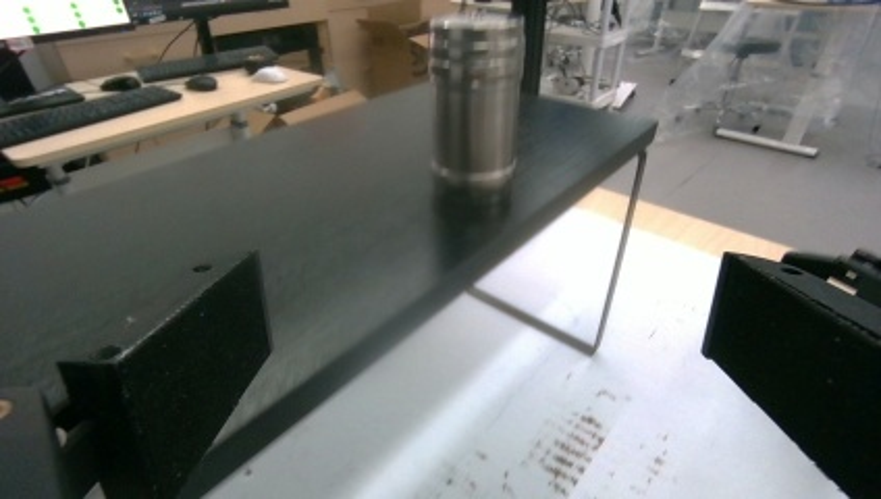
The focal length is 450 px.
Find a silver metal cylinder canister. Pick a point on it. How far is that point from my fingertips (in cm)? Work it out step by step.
Where the fingertips would meet: at (479, 280), depth ≈ 11.4 cm
Silver metal cylinder canister: at (474, 67), depth ≈ 18.0 cm
Ahead = object depth − fingertip depth = 18.0 − 11.4 = 6.6 cm
Right of the fingertips ≈ 0.4 cm
Down from the fingertips ≈ -8.1 cm
Total distance = √(ahead² + right² + down²) = √(6.6² + 0.4² + (-8.1)²) = 10.5 cm
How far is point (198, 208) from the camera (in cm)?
22.5
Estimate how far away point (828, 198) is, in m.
2.02
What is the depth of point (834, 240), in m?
1.75
